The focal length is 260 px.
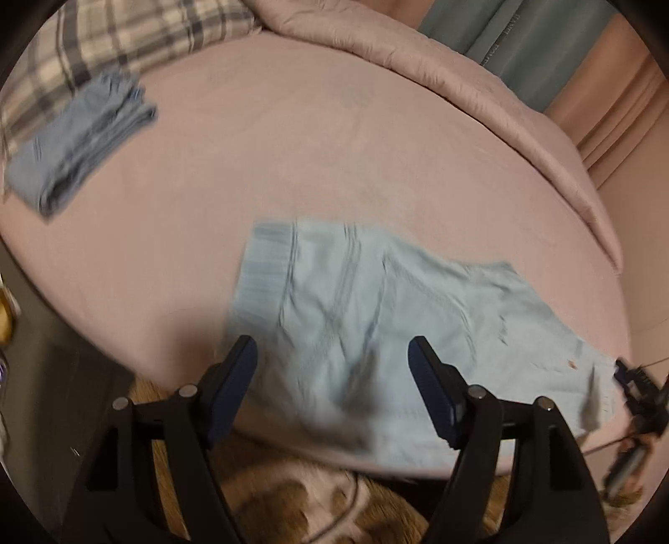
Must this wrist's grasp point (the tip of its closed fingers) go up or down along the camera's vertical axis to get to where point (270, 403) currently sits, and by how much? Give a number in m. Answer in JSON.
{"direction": "down", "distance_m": 0.052}

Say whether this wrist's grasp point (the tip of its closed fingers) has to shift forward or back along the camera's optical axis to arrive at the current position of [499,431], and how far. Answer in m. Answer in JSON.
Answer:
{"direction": "back", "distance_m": 0.080}

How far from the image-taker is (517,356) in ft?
0.731

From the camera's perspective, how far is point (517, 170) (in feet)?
1.523

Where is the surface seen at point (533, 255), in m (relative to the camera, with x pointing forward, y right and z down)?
(0.325, 0.318, -0.031)

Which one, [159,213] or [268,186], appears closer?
[159,213]

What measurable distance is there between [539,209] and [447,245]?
368 mm

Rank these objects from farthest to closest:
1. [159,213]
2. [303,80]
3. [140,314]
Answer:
[303,80] → [159,213] → [140,314]

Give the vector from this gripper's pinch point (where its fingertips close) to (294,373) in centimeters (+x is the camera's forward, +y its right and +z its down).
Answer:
(3.4, -2.8, 3.2)

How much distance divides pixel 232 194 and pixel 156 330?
0.134 meters

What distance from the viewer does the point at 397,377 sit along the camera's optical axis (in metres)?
0.179

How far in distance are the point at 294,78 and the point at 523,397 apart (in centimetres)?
57.7

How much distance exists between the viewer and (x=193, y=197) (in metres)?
0.200

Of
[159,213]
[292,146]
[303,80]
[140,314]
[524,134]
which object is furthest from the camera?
[524,134]

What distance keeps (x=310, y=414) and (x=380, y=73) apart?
670 mm

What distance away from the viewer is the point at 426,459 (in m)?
0.163

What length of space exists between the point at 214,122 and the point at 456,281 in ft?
1.080

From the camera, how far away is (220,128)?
248 mm

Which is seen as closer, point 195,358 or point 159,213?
point 195,358

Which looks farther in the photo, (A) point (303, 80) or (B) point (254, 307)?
(A) point (303, 80)

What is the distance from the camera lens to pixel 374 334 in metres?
0.189

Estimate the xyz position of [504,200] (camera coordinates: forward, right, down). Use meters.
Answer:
(0.364, 0.291, -0.129)

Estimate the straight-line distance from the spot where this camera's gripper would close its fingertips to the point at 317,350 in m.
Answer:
0.049

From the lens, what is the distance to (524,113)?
0.698 metres

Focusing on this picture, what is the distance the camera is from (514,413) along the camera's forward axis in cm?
6.2

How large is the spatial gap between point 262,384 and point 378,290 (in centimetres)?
11.2

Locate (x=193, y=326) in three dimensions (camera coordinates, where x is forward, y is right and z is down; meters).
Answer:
(0.159, -0.100, 0.036)
